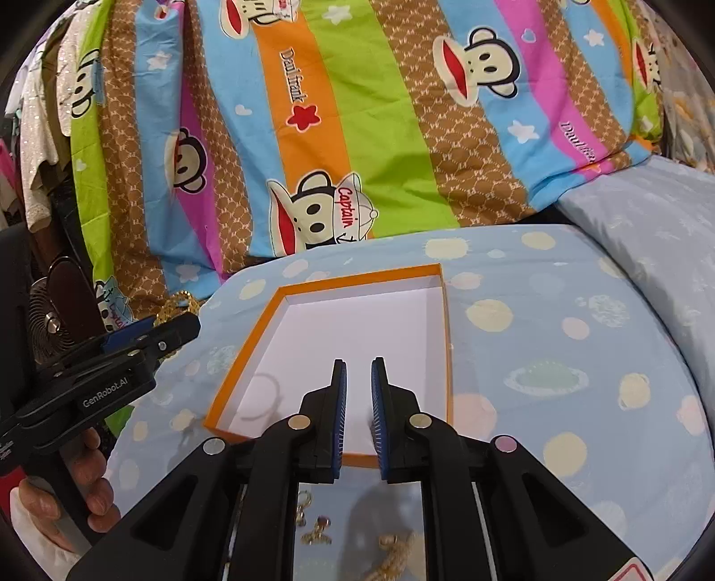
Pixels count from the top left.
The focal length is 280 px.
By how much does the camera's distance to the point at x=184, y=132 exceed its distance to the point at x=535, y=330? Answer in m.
0.296m

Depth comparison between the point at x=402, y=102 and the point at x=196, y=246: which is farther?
the point at x=196, y=246

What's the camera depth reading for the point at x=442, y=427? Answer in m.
0.075m

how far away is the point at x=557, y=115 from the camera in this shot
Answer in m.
0.370m

